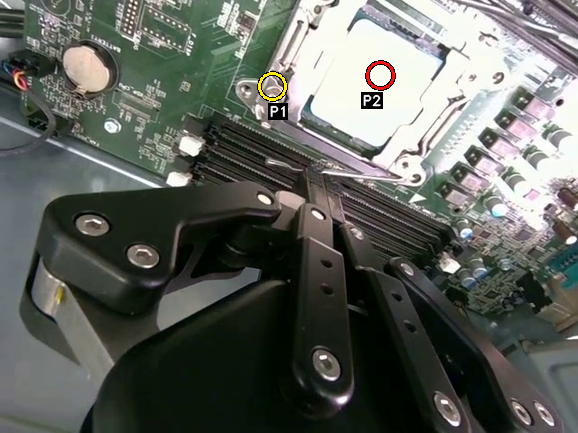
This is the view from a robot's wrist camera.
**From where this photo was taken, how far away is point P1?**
That's 15.5 cm.

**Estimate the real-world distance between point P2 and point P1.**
Around 4.5 cm.

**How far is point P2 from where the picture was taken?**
The depth is 14.8 cm.

